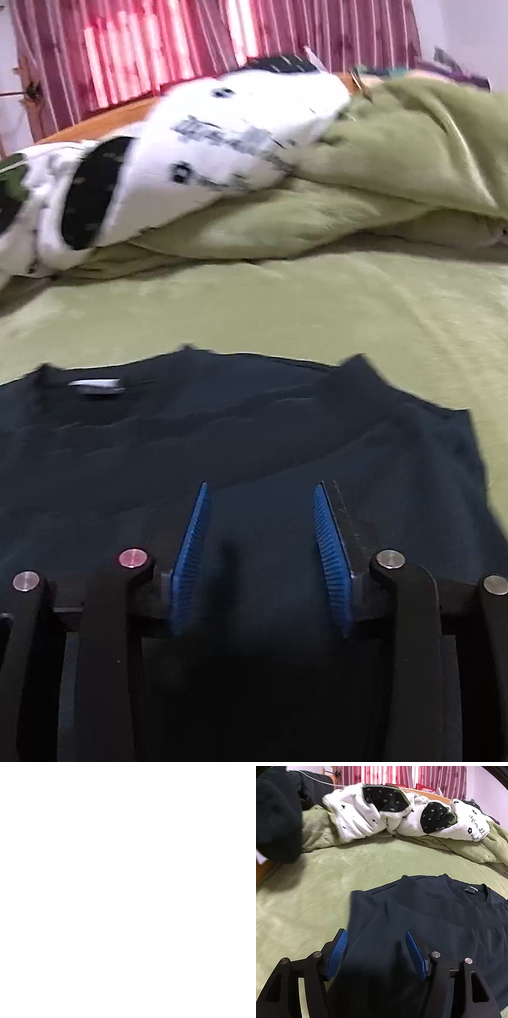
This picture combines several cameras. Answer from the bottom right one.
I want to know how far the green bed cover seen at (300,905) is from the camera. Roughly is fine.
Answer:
21 cm.
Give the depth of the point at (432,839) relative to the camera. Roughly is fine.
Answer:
42 cm.
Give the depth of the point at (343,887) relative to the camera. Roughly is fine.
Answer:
25 cm.
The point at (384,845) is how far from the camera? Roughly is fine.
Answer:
40 cm.
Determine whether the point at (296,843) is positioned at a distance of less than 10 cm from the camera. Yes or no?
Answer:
No.
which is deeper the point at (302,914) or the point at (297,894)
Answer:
The point at (297,894).
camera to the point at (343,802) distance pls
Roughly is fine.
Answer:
32 cm.
